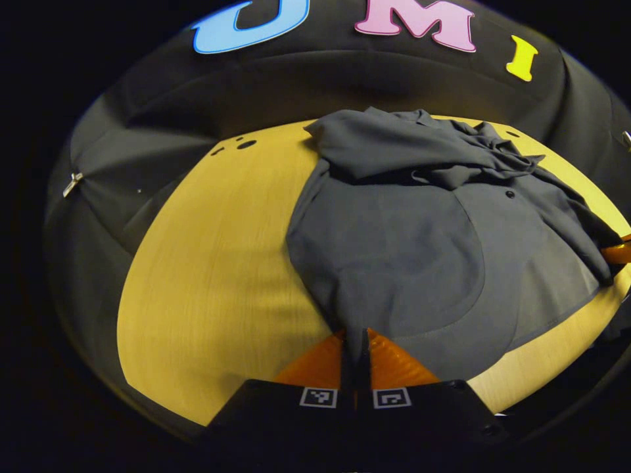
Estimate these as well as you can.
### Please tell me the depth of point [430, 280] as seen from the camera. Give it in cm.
About 14.8 centimetres.

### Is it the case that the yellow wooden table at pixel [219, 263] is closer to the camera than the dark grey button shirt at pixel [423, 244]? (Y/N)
N.

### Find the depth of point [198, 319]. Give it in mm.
About 175 millimetres.

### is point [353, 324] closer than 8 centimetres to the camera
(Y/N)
N.

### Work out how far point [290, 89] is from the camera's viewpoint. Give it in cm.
About 43.2 centimetres.

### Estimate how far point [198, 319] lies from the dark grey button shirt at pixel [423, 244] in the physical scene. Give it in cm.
About 23.7 centimetres.

